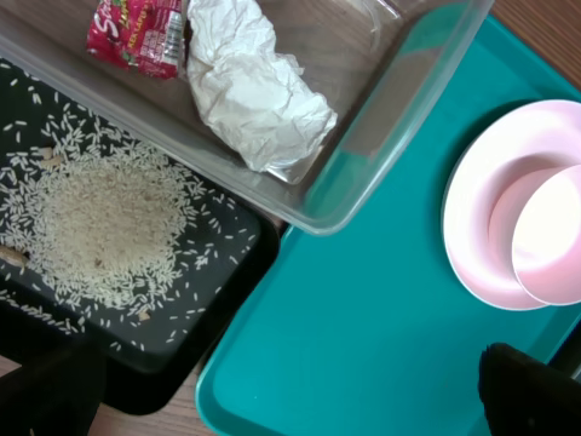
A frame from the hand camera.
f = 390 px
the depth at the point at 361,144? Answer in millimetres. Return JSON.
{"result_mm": 267}
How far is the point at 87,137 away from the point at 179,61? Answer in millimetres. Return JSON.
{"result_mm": 86}
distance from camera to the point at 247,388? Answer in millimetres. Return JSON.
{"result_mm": 354}
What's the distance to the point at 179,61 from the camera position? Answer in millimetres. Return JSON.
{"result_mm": 273}
